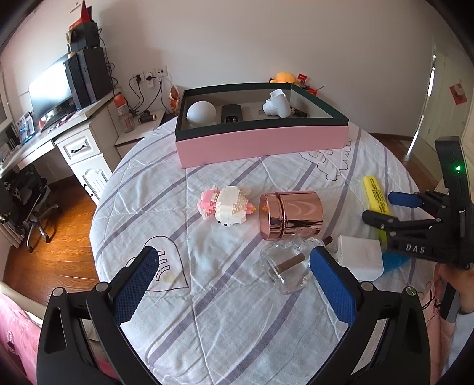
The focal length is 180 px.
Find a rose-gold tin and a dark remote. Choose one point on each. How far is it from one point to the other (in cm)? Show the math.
Rose-gold tin: pixel (291, 214), depth ≈ 14.8 cm
Dark remote: pixel (233, 114), depth ≈ 34.3 cm
Gap in the image plane ≈ 18.4 cm
Depth gap = 34.3 - 14.8 = 19.5 cm
Distance = sqrt(gap in the image plane^2 + depth gap^2) = sqrt(18.4^2 + 19.5^2) = 26.8 cm
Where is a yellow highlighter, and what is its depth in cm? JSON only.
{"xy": [375, 197], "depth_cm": 18.5}
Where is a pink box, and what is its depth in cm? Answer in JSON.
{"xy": [260, 142], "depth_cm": 25.1}
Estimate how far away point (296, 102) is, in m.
0.407
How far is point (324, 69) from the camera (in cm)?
112.6
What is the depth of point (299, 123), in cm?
24.0
